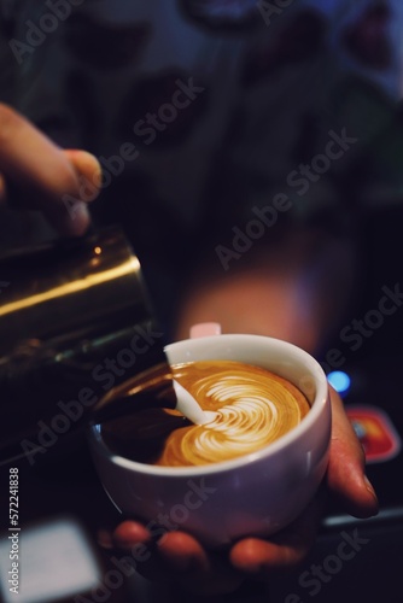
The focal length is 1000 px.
Q1. Grasp planning: width of the white ceramic cup located at (239, 479)?
A1. 0.09m.

Q2. What's the camera depth reading for the white ceramic cup located at (239, 479)?
A2. 0.40m.

